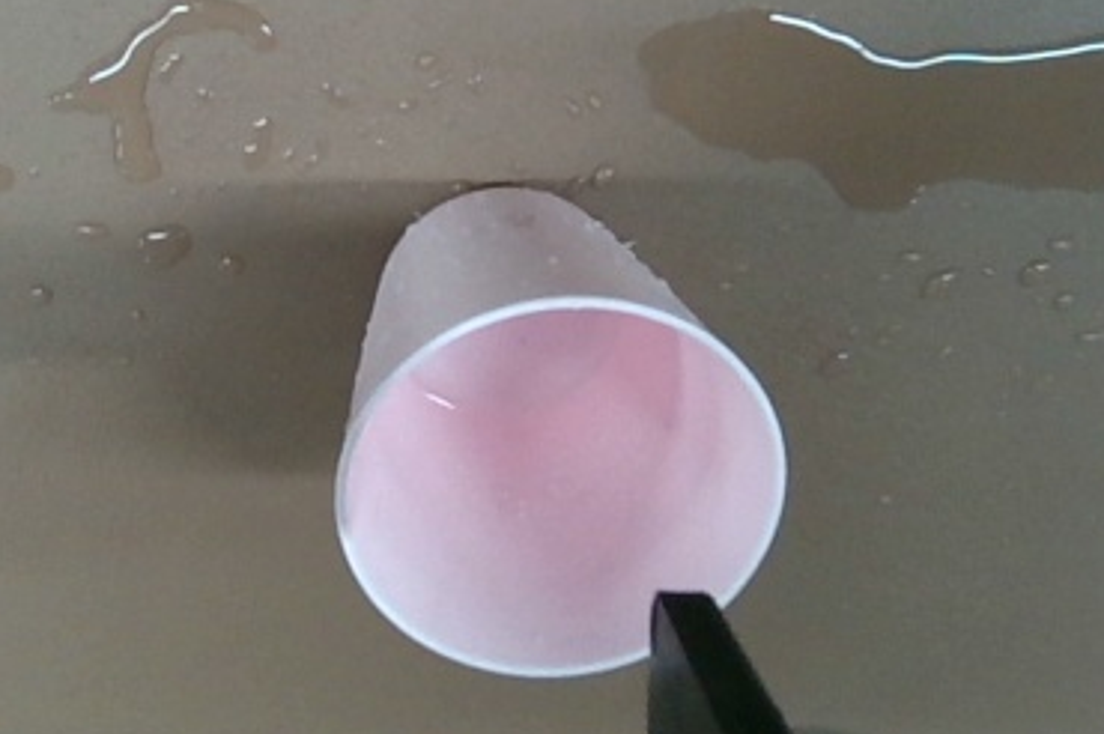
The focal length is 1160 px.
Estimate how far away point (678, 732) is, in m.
0.14
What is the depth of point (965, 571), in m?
0.31
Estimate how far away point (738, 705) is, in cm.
12.1
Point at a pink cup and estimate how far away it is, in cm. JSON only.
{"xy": [505, 353], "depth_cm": 27.9}
